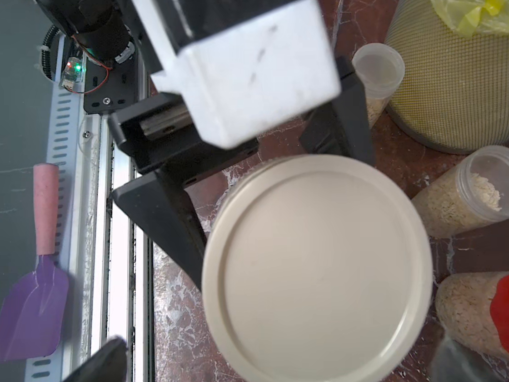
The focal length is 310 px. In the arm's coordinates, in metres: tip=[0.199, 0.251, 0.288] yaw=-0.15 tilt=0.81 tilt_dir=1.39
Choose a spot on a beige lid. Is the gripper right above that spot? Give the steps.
Beige lid: at (319, 267)
Going straight down, the gripper lands at: (277, 345)
Gap right in the image: about 0.014 m
Gap up in the image: about 0.024 m
Image right, in the arm's axes = (cos(yaw), sin(yaw)) = (cos(-0.15), sin(-0.15)) = (0.989, -0.149)
Image up, in the arm's axes = (-sin(yaw), cos(yaw)) = (0.149, 0.989)
Move = gap right * image right + gap up * image up = 0.014 * (0.989, -0.149) + 0.024 * (0.149, 0.989) = (0.017, 0.022) m
Target = tip + move = (0.199, 0.251) + (0.017, 0.022) = (0.216, 0.273) m
Length of the move = sqrt(0.017^2 + 0.022^2) = 0.028 m
Lined up (within 0.02 m)? 0.028 >= 0.02, so no
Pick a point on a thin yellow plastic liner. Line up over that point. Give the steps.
Thin yellow plastic liner: at (482, 11)
Going straight down, the gripper lands at: (277, 345)
Gap right in the image: about 0.155 m
Gap up in the image: about 0.205 m
Image right, in the arm's axes = (cos(yaw), sin(yaw)) = (cos(-0.15), sin(-0.15)) = (0.989, -0.149)
Image up, in the arm's axes = (-sin(yaw), cos(yaw)) = (0.149, 0.989)
Move = gap right * image right + gap up * image up = 0.155 * (0.989, -0.149) + 0.205 * (0.149, 0.989) = (0.184, 0.180) m
Target = tip + move = (0.199, 0.251) + (0.184, 0.180) = (0.383, 0.431) m
Length of the move = sqrt(0.184^2 + 0.180^2) = 0.257 m
Lined up to begin with (within 0.02 m)? 0.257 >= 0.02, so no
